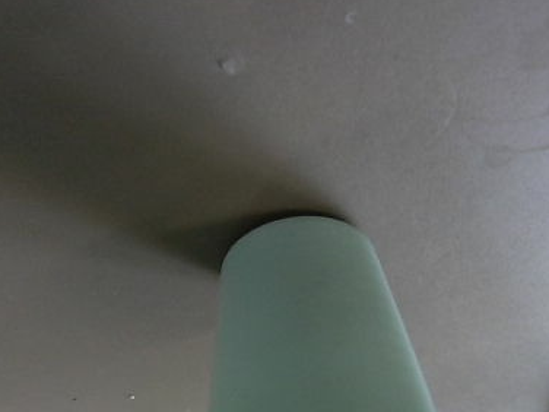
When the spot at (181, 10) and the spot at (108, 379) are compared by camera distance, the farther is the spot at (108, 379).
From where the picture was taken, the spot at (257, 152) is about 20.9 cm away.
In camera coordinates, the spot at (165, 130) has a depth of 19.9 cm.
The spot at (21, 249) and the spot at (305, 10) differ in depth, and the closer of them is the spot at (305, 10).
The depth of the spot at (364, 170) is 21.9 cm.
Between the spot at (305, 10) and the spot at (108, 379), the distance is 21.8 cm.
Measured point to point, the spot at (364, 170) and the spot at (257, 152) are 3.6 cm apart.
